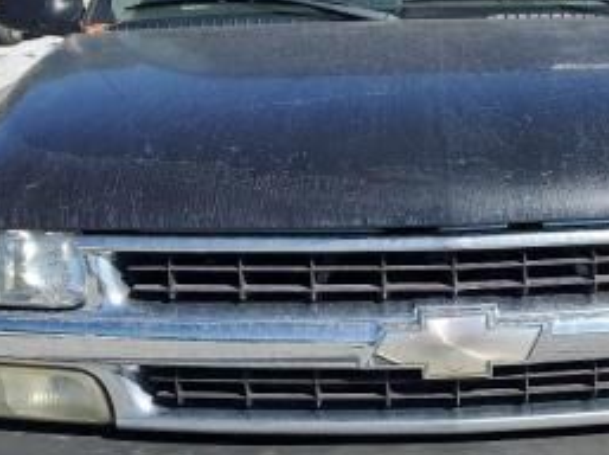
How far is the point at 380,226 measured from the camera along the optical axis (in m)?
1.90

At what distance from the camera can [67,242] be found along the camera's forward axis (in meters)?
2.04

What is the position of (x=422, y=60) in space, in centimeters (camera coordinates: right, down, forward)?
(25, -36, 250)

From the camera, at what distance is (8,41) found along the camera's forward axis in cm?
1780

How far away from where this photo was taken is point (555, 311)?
74.6 inches

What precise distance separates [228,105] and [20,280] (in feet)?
1.65

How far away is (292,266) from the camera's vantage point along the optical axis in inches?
76.8

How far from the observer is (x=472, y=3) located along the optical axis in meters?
3.04

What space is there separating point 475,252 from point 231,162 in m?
0.45

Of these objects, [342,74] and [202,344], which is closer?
[202,344]

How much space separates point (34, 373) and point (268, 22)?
4.11ft

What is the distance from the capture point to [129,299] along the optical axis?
6.68 ft

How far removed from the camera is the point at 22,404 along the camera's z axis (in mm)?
2123

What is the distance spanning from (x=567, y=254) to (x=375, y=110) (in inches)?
18.6

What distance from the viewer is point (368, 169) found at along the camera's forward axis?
1.96 m

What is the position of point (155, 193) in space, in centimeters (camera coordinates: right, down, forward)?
(-25, -6, 200)

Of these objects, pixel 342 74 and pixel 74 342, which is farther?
pixel 342 74

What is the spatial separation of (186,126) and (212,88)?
23cm

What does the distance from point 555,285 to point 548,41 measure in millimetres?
899

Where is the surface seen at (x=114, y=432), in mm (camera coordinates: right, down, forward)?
(-328, 359, 2101)
